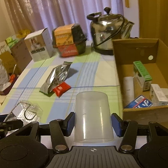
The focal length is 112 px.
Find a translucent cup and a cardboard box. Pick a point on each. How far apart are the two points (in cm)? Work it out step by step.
Translucent cup: pixel (93, 116), depth ≈ 12.9 cm
Cardboard box: pixel (150, 115), depth ≈ 19.8 cm
Difference in the image plane ≈ 11.6 cm
Depth difference = 19.8 - 12.9 = 6.9 cm
Straight-line distance = √(difference in the image plane² + depth difference²) = √(11.6² + 6.9²) = 13.5 cm
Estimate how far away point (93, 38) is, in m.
0.57
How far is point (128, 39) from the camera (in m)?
0.41
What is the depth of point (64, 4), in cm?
118.0
